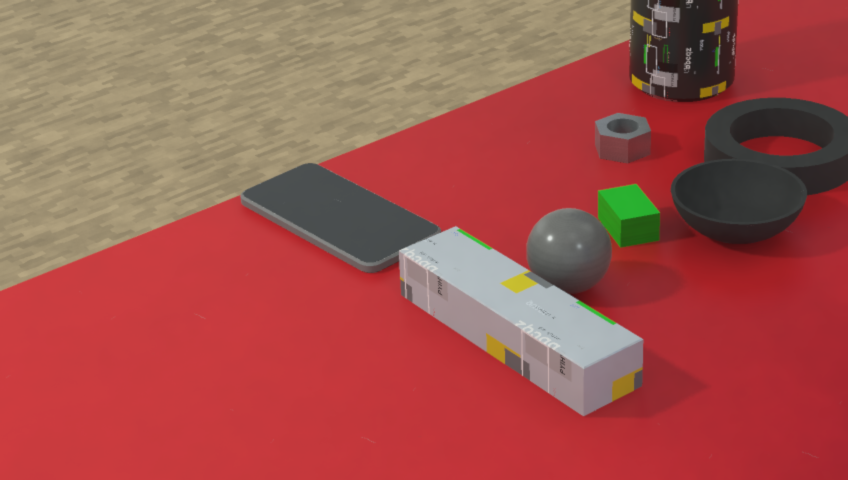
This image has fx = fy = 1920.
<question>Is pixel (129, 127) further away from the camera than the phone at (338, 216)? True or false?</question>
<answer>true</answer>
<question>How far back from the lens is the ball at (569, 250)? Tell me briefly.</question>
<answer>Approximately 4.1 ft.</answer>
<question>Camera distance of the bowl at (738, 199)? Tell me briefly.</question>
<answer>Looks like 4.5 ft.</answer>
